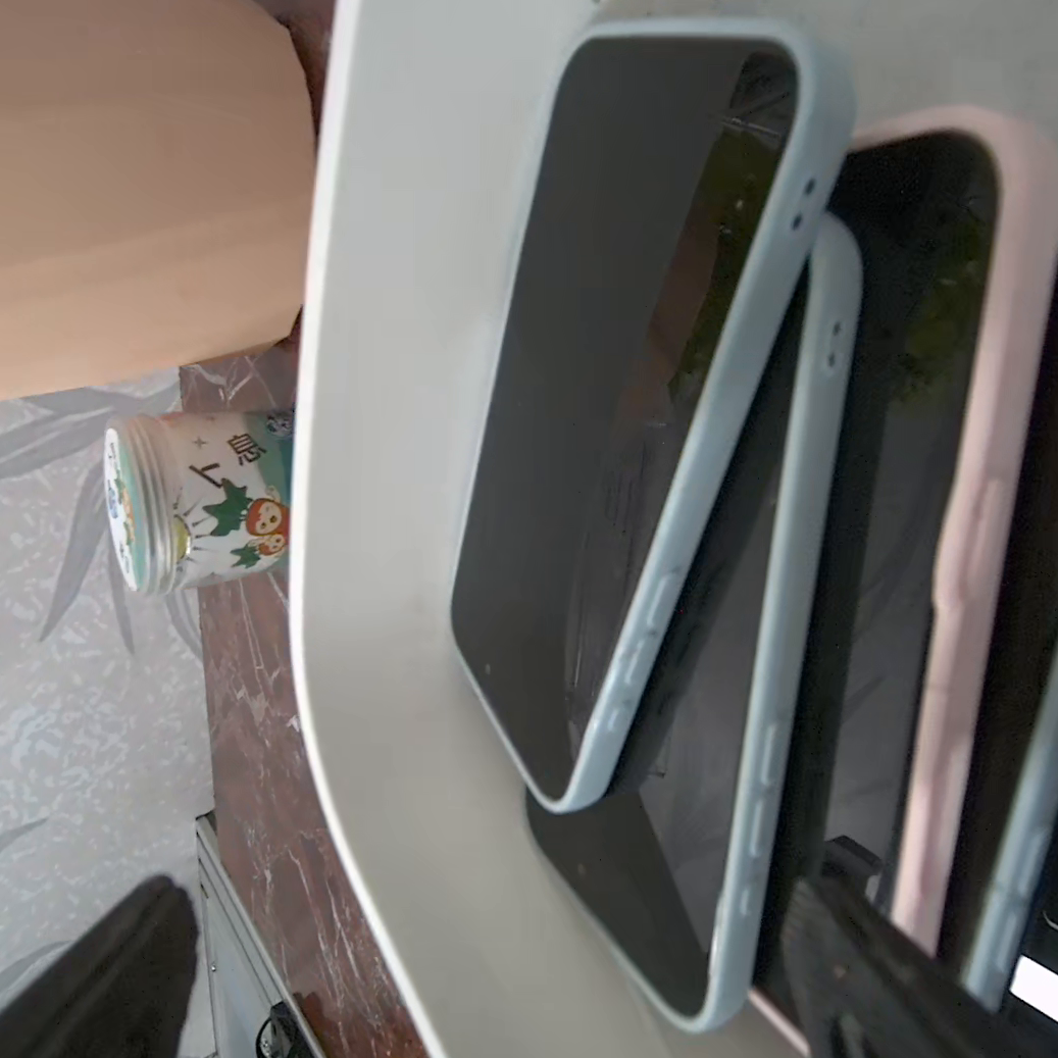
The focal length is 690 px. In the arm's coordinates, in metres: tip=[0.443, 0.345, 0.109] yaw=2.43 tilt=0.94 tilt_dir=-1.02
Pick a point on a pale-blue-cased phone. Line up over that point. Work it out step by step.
Pale-blue-cased phone: at (752, 743)
Going straight down, the gripper lands at: (728, 765)
Error right in the image ≈ 0.005 m
Error up in the image ≈ 0.007 m
Image right, in the arm's axes = (cos(yaw), sin(yaw)) = (cos(2.43), sin(2.43)) = (-0.757, 0.653)
Image up, in the arm's axes = (-sin(yaw), cos(yaw)) = (-0.653, -0.757)
Move = error right × image right + error up × image up = 0.005 × (-0.757, 0.653) + 0.007 × (-0.653, -0.757) = (-0.008, -0.002) m
Target = tip + move = (0.443, 0.345) + (-0.008, -0.002) = (0.435, 0.343) m
Length of the move = √((-0.008)² + (-0.002)²) = 0.008 m
Lined up to begin with (within 0.02 m)? 0.008 < 0.02, so yes
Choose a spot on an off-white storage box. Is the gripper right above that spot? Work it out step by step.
Off-white storage box: at (411, 424)
Going straight down, the gripper lands at: (728, 765)
Error right in the image ≈ -0.089 m
Error up in the image ≈ 0.053 m
Image right, in the arm's axes = (cos(yaw), sin(yaw)) = (cos(2.43), sin(2.43)) = (-0.757, 0.653)
Image up, in the arm's axes = (-sin(yaw), cos(yaw)) = (-0.653, -0.757)
Move = error right × image right + error up × image up = -0.089 × (-0.757, 0.653) + 0.053 × (-0.653, -0.757) = (0.033, -0.098) m
Target = tip + move = (0.443, 0.345) + (0.033, -0.098) = (0.476, 0.247) m
Length of the move = √(0.033² + (-0.098)²) = 0.103 m
Lined up (within 0.02 m)? 0.103 ≥ 0.02, so no
